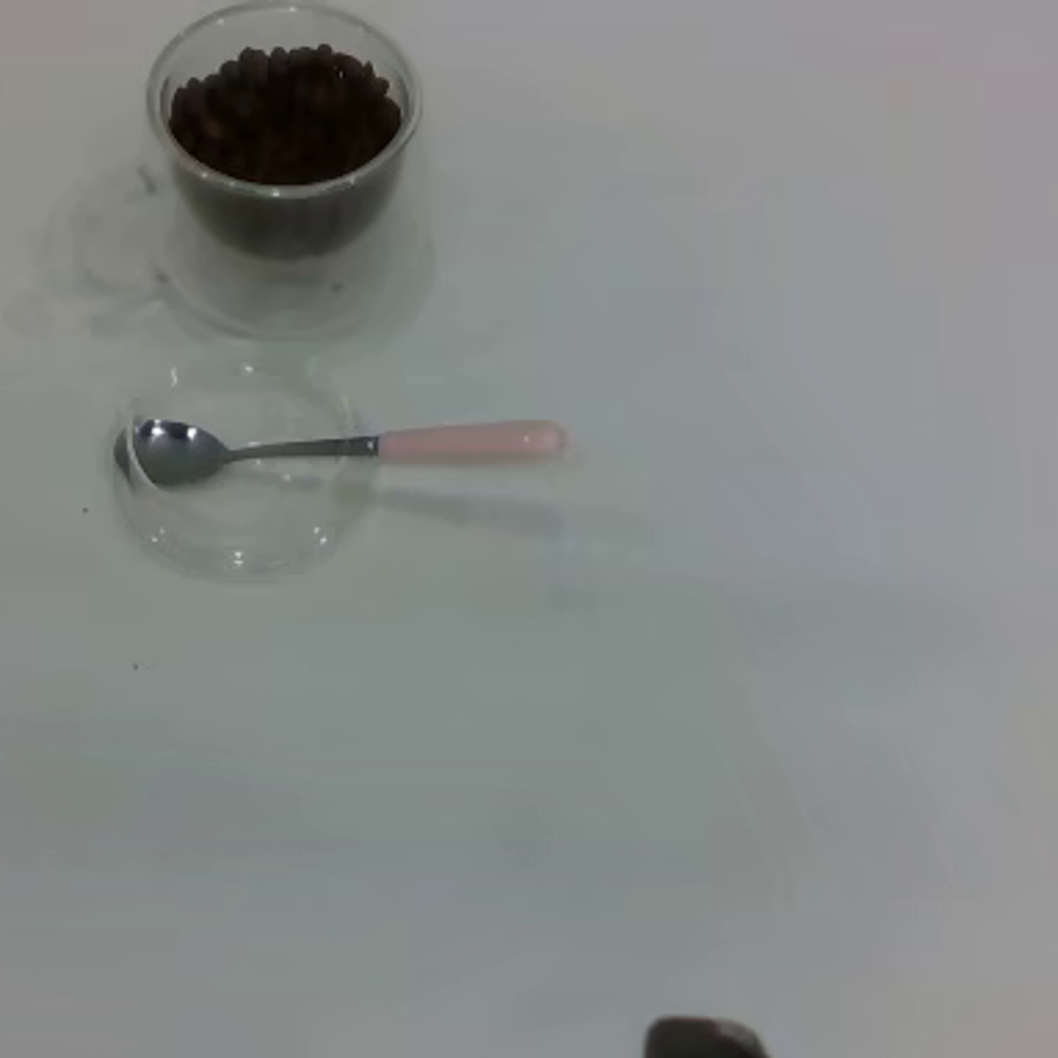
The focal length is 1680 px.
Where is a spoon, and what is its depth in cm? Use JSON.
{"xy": [175, 454], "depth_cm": 55.4}
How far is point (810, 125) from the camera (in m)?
0.640
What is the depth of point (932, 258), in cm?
60.8
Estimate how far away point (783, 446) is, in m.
0.569
